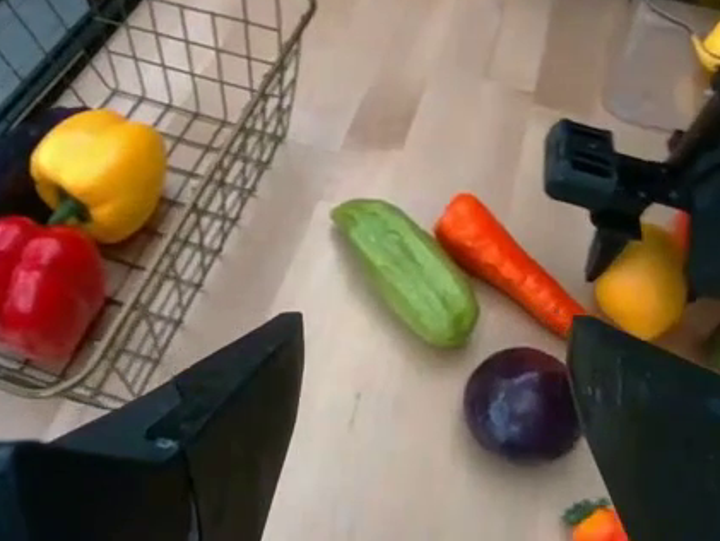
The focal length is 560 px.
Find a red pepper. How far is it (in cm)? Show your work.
Pixel: (23, 283)
Edges: (5, 350), (42, 227)
Apparent size = √((42 − 5)² + (350 − 227)²) = 128 px
Physical size ≈ 7.1 cm
Depth = focal length × physical size / apparent size = 560 × 7.1 / 128 = 31.1 cm
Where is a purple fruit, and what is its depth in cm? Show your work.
Pixel: (517, 398)
Edges: (506, 349), (531, 461)
Apparent size = √((531 − 506)² + (461 − 349)²) = 115 px
Physical size ≈ 6.2 cm
Depth = focal length × physical size / apparent size = 560 × 6.2 / 115 = 30.2 cm
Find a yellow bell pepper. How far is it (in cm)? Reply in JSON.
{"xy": [100, 154], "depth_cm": 35.1}
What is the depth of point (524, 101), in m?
0.50
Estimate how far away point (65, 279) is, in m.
0.31
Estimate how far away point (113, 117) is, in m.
0.38
